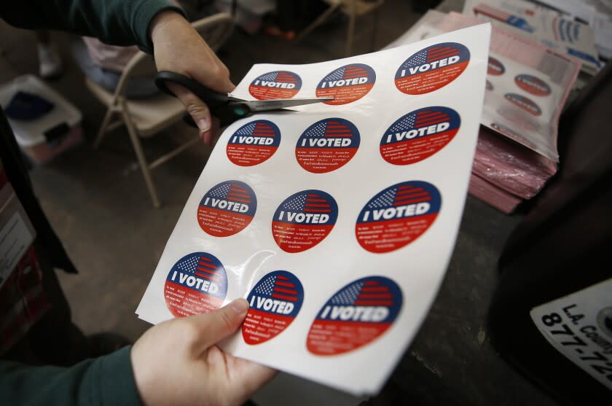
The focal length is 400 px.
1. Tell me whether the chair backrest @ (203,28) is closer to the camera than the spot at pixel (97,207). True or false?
true
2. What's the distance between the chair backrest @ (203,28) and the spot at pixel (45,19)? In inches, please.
approx. 11.5 inches
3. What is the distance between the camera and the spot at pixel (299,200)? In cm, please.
approx. 42.1 centimetres
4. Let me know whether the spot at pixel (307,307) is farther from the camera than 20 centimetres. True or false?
true
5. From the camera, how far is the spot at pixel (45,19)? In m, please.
approx. 0.590 metres
